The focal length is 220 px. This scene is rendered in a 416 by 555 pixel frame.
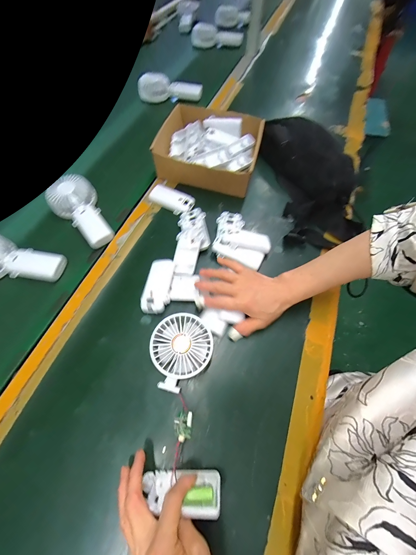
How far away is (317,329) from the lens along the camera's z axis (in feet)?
1.199

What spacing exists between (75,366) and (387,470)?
37.3 centimetres

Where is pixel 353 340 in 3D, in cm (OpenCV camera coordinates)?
(70.1, 30.5, 108.3)

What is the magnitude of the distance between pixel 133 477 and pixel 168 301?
0.218 meters

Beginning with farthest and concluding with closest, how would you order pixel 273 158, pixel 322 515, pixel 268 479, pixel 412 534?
pixel 273 158
pixel 268 479
pixel 322 515
pixel 412 534

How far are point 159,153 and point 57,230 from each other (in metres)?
0.269

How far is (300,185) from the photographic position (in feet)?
1.651

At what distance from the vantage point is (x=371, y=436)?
214mm

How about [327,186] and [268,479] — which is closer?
[268,479]

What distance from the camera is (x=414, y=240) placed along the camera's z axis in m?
0.270

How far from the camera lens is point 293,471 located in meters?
0.281

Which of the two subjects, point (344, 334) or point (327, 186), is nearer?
point (327, 186)

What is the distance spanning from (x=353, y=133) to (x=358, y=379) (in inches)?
26.10

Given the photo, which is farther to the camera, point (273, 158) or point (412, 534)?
point (273, 158)

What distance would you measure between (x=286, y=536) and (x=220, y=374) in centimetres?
18.4

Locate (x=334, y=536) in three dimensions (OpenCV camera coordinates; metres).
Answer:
(0.099, 0.204, 0.177)

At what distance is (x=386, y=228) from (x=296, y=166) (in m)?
0.261

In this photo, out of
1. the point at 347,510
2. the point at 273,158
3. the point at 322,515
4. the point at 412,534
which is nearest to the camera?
the point at 412,534

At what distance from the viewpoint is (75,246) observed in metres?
0.448

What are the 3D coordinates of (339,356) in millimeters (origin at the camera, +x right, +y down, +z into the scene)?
(624, 373, 1062)

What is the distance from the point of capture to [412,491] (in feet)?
0.545

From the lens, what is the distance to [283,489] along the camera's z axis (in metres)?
0.274

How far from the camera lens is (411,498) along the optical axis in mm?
165
